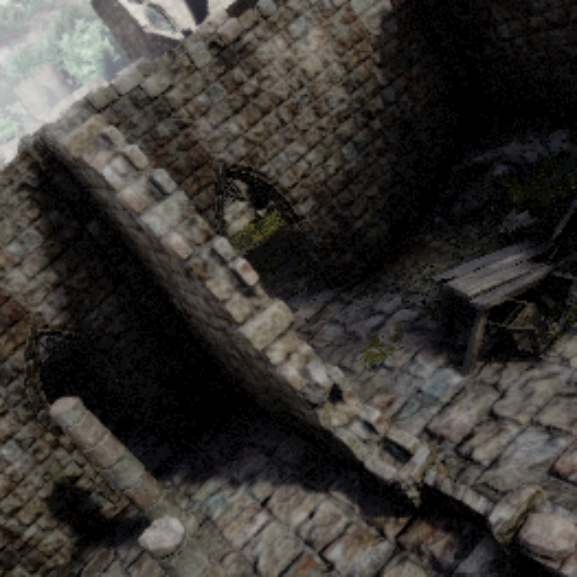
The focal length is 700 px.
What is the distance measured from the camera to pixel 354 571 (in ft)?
31.8

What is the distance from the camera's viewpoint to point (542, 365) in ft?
35.8

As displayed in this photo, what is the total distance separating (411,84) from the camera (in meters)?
17.3

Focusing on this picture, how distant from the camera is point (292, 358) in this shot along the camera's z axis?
10587 mm

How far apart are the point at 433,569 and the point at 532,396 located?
3.07 m

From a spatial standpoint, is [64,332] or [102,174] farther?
[64,332]

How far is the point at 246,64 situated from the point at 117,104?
3041 mm

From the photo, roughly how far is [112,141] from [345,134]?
294 inches

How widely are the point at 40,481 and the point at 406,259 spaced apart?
30.7 feet

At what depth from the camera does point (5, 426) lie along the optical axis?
14.0m

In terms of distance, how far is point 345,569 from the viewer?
9.81 m

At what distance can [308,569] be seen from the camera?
10241mm

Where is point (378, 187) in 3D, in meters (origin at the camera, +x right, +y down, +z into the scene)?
(2.20, -2.50, 17.26)

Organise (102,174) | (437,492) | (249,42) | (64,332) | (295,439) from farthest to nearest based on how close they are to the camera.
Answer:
(249,42) > (64,332) > (295,439) > (102,174) > (437,492)

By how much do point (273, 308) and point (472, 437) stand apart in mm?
3538

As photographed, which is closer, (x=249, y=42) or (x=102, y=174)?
(x=102, y=174)

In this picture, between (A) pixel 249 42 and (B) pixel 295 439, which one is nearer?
(B) pixel 295 439

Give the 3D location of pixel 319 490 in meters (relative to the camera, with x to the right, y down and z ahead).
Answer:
(0.50, 3.31, 11.58)

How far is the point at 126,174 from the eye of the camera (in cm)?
1044

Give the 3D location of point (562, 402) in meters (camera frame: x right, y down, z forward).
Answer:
(3.87, 1.60, 10.00)

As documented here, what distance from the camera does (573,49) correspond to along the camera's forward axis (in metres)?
14.8

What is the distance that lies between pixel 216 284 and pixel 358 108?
323 inches

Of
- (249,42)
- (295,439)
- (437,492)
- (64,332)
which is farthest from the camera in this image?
(249,42)
